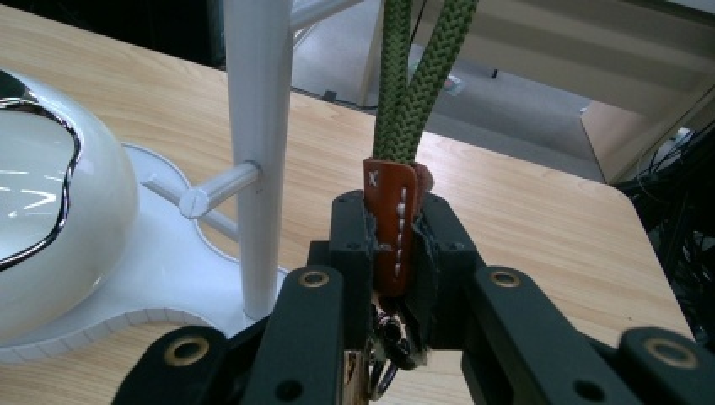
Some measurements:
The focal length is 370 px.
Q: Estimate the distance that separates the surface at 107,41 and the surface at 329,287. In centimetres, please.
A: 48.9
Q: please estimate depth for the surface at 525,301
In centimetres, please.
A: 6.5
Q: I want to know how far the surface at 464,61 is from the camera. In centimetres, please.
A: 209.4
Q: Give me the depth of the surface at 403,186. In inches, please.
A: 3.5
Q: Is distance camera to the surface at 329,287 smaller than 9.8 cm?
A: yes
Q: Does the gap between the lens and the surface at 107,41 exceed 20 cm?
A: yes
